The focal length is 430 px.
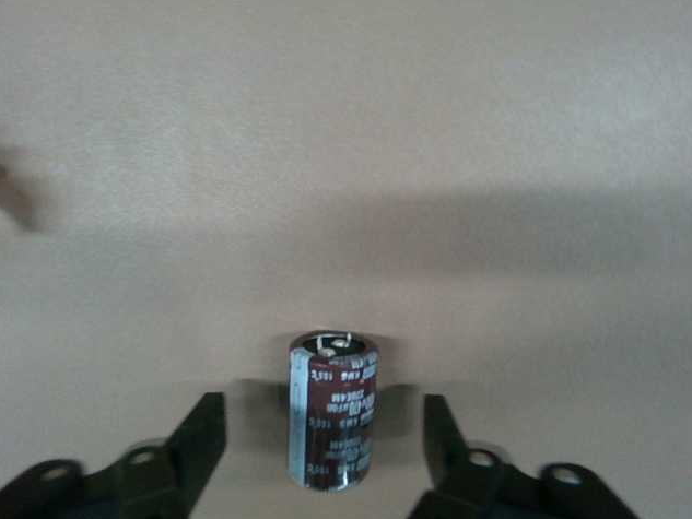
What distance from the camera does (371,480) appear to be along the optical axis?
16.9cm

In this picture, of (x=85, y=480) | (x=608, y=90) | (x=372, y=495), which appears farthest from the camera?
(x=372, y=495)

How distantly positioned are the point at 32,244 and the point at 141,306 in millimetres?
47

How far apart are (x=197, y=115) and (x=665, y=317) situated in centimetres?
18.3

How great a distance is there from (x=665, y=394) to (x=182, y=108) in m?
0.206

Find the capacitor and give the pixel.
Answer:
[333, 413]

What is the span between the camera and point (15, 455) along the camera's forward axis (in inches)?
6.88

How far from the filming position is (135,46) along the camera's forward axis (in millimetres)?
146

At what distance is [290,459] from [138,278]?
0.087 meters

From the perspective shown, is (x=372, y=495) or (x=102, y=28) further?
(x=372, y=495)

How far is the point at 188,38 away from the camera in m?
0.145

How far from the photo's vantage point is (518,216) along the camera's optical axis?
0.149 m

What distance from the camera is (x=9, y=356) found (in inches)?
6.61

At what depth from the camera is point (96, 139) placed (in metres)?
0.152

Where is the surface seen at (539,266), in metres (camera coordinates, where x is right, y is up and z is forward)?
(0.070, -0.002, 0.151)

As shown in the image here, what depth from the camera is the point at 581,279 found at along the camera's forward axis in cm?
15.1

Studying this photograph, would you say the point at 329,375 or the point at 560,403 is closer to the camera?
the point at 329,375

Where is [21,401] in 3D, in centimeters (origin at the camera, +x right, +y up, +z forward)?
(-13.1, -5.8, 17.1)
